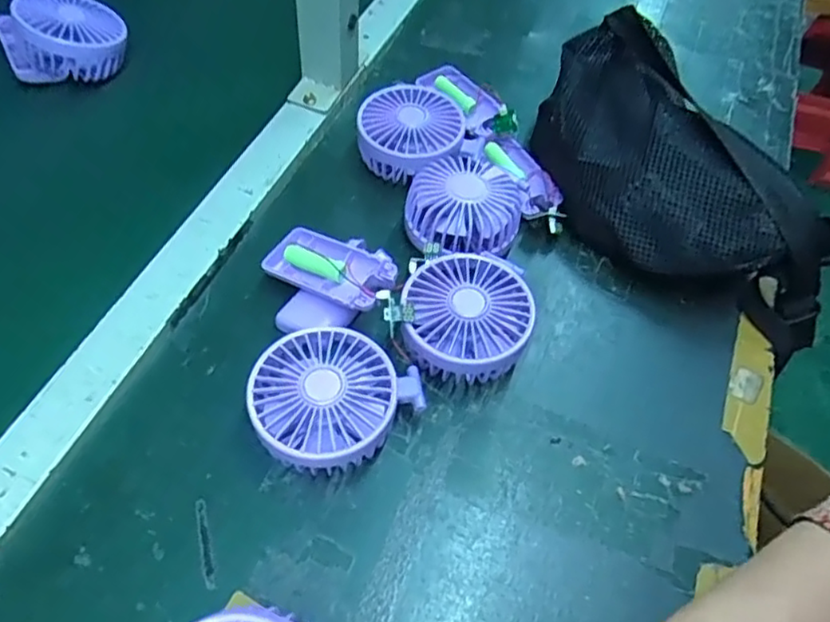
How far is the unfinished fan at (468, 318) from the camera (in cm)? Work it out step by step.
Endpoints: (402, 324), (535, 323)
Physical span ≈ 8.9 cm
Apparent span = √((535 − 402)² + (324 − 323)²) = 133 px
Focal length ≈ 640 px
Depth = focal length × physical span ÷ apparent span = 640 × 8.9 ÷ 133 = 42.8 cm
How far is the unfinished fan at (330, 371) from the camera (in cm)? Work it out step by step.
Endpoints: (340, 241), (307, 471)
Physical span ≈ 15.0 cm
Apparent span = √((340 − 307)² + (471 − 241)²) = 232 px
Depth = focal length × physical span ÷ apparent span = 640 × 15.0 ÷ 232 = 41.4 cm
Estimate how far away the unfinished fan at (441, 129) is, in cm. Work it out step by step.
Endpoints: (360, 155), (500, 99)
Physical span ≈ 12.8 cm
Apparent span = √((500 − 360)² + (155 − 99)²) = 151 px
Depth = focal length × physical span ÷ apparent span = 640 × 12.8 ÷ 151 = 54.3 cm
